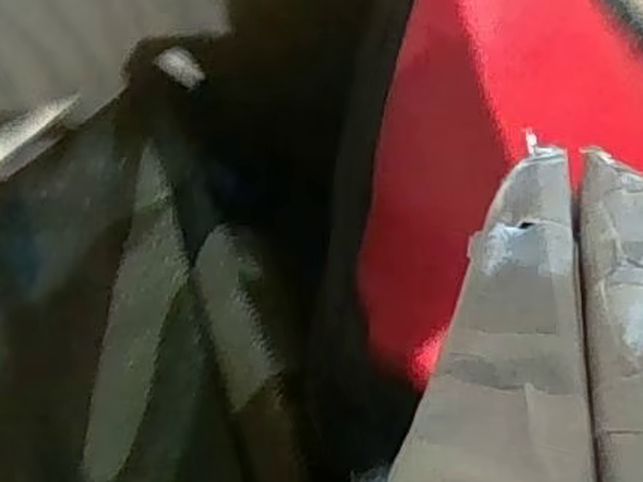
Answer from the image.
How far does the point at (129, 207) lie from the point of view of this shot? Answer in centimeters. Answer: Estimated at 23.1 centimeters.
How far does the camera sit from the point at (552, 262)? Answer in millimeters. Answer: The camera is 109 millimeters from the point at (552, 262).
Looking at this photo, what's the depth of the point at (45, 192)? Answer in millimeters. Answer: Approximately 261 millimeters.
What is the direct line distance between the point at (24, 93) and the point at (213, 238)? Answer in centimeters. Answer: Best guess: 9.2 centimeters.
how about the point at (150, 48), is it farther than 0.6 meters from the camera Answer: Nope.
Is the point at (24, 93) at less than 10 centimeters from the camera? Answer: Nope.
